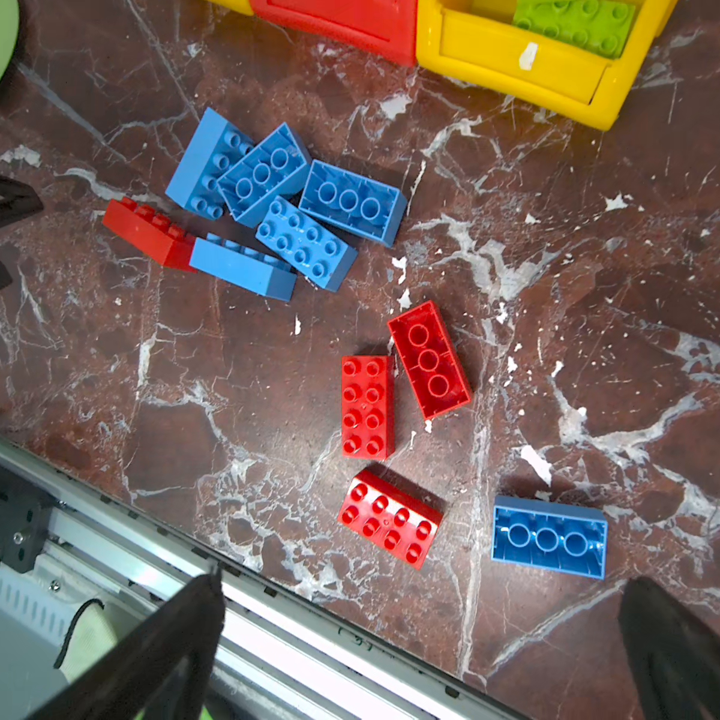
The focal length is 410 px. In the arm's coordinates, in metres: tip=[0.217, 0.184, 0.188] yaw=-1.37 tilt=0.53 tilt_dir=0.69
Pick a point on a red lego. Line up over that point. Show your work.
Red lego: pixel (380, 511)
Where the gripper would land: (483, 441)
Offset right in the picture ≈ -0.064 m
Offset up in the picture ≈ -0.041 m
Picture right, in the arm's axes = (cos(yaw), sin(yaw)) = (cos(-1.37), sin(-1.37)) = (0.199, -0.980)
Picture up, in the arm's axes = (-sin(yaw), cos(yaw)) = (0.980, 0.199)
Move = offset right × picture right + offset up × picture up = -0.064 × (0.199, -0.980) + (-0.041) × (0.980, 0.199) = (-0.053, 0.055) m
Target = tip + move = (0.217, 0.184) + (-0.053, 0.055) = (0.164, 0.239) m
Length of the move = √((-0.053)² + 0.055²) = 0.076 m
Lined up before the move (within 0.02 m)? 0.076 ≥ 0.02, so no
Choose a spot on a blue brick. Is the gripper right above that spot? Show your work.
Blue brick: pixel (552, 536)
Where the gripper would land: (483, 441)
Offset right in the picture ≈ 0.043 m
Offset up in the picture ≈ -0.049 m
Picture right, in the arm's axes = (cos(yaw), sin(yaw)) = (cos(-1.37), sin(-1.37)) = (0.199, -0.980)
Picture up, in the arm's axes = (-sin(yaw), cos(yaw)) = (0.980, 0.199)
Move = offset right × picture right + offset up × picture up = 0.043 × (0.199, -0.980) + (-0.049) × (0.980, 0.199) = (-0.039, -0.052) m
Target = tip + move = (0.217, 0.184) + (-0.039, -0.052) = (0.178, 0.132) m
Length of the move = √((-0.039)² + (-0.052)²) = 0.065 m
Lined up (within 0.02 m)? 0.065 ≥ 0.02, so no
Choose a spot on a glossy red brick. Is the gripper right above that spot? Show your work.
Glossy red brick: pixel (368, 381)
Where the gripper would land: (483, 441)
Offset right in the picture ≈ -0.073 m
Offset up in the picture ≈ 0.038 m
Picture right, in the arm's axes = (cos(yaw), sin(yaw)) = (cos(-1.37), sin(-1.37)) = (0.199, -0.980)
Picture up, in the arm's axes = (-sin(yaw), cos(yaw)) = (0.980, 0.199)
Move = offset right × picture right + offset up × picture up = -0.073 × (0.199, -0.980) + 0.038 × (0.980, 0.199) = (0.023, 0.079) m
Target = tip + move = (0.217, 0.184) + (0.023, 0.079) = (0.240, 0.263) m
Length of the move = √(0.023² + 0.079²) = 0.082 m
Lined up (within 0.02 m)? 0.082 ≥ 0.02, so no
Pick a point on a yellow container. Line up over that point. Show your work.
Yellow container: pixel (468, 43)
Where the gripper would land: (483, 441)
Offset right in the picture ≈ -0.002 m
Offset up in the picture ≈ 0.215 m
Picture right, in the arm's axes = (cos(yaw), sin(yaw)) = (cos(-1.37), sin(-1.37)) = (0.199, -0.980)
Picture up, in the arm's axes = (-sin(yaw), cos(yaw)) = (0.980, 0.199)
Move = offset right × picture right + offset up × picture up = -0.002 × (0.199, -0.980) + 0.215 × (0.980, 0.199) = (0.210, 0.045) m
Target = tip + move = (0.217, 0.184) + (0.210, 0.045) = (0.427, 0.229) m
Length of the move = √(0.210² + 0.045²) = 0.215 m
Lined up before the move (within 0.02 m)? 0.215 ≥ 0.02, so no
